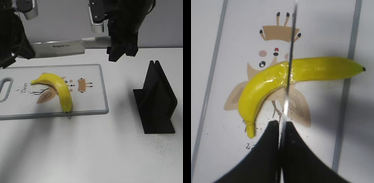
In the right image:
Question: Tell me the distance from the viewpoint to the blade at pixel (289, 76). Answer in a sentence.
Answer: In camera coordinates, the blade at pixel (289, 76) has a depth of 0.257 m.

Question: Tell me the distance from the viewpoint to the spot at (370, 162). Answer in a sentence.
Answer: In camera coordinates, the spot at (370, 162) has a depth of 0.262 m.

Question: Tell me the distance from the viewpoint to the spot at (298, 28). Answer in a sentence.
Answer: In camera coordinates, the spot at (298, 28) has a depth of 0.296 m.

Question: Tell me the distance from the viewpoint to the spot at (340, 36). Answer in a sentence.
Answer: In camera coordinates, the spot at (340, 36) has a depth of 0.281 m.

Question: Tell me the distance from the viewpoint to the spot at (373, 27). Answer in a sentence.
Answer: In camera coordinates, the spot at (373, 27) has a depth of 0.276 m.

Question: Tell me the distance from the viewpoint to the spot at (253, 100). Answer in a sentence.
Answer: In camera coordinates, the spot at (253, 100) has a depth of 0.268 m.

